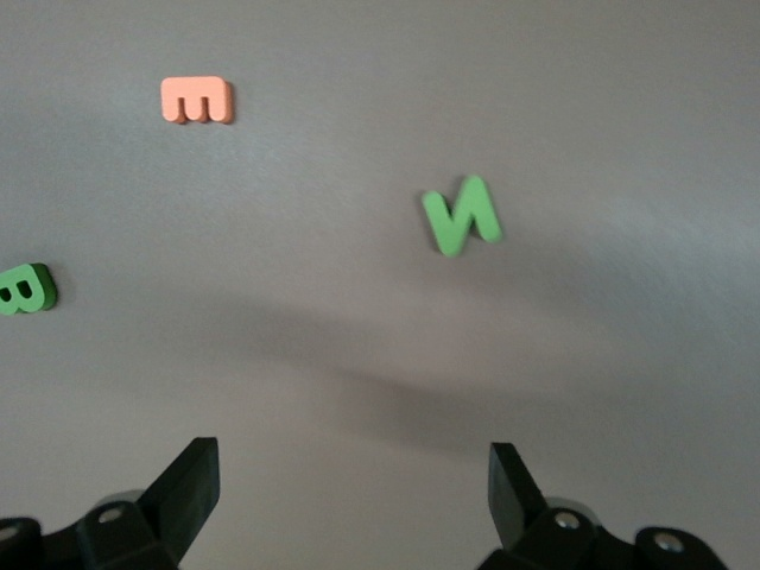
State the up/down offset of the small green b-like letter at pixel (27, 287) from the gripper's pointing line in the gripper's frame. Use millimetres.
Up 56 mm.

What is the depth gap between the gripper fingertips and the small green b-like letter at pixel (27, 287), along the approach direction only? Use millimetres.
86 mm.

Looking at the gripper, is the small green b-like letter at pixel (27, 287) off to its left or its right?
Left.

